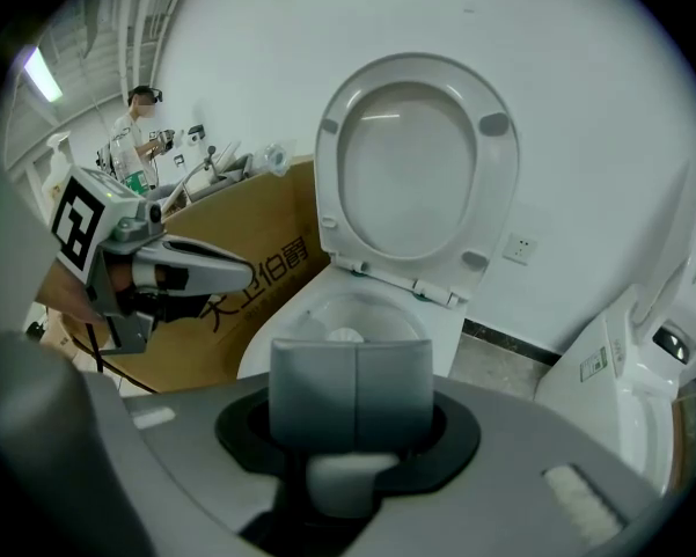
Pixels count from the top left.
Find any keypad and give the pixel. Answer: I can't find the keypad in this picture.
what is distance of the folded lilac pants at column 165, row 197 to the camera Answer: I can't tell, because I don't see any folded lilac pants.
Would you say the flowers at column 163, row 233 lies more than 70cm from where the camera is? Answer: I'd need a view that shows the flowers, and this one doesn't.
does the spot at column 408, row 221 sit further than 50cm away from the lens Answer: no
Point to any glossy white ceramic toilet bowl. Answer: column 297, row 316
